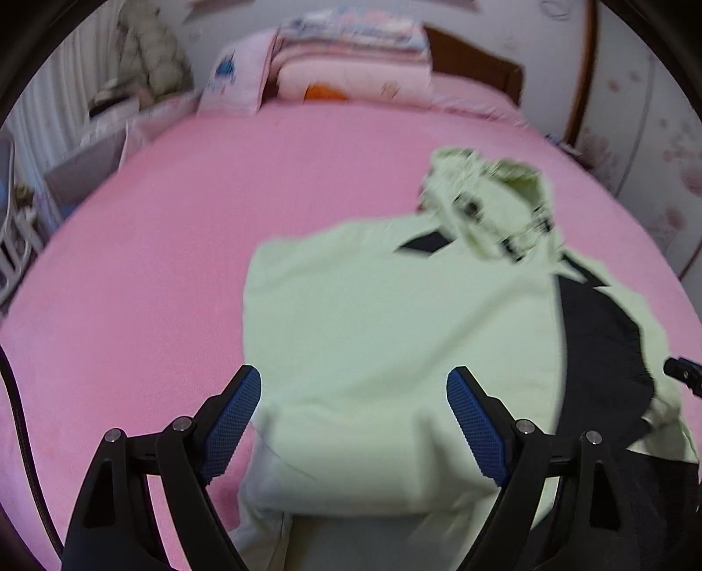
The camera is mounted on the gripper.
- I want the one farther from the camera, the spot at (183, 284) or the spot at (288, 199).
- The spot at (288, 199).
- Estimate the camera's range to the spot at (397, 320). (in m)
- 0.208 m.
- Is the spot at (267, 163) or the spot at (499, 458) the nearer one?
- The spot at (499, 458).
- Work out how far the spot at (478, 106) is from the camera's viewpoint. (in m)
- 0.976 m.
- What is the depth value of the spot at (190, 229) (m)?
- 0.310 m.
- Let me check the distance from the spot at (499, 458) to the spot at (478, 106). (in m)
- 1.472 m.
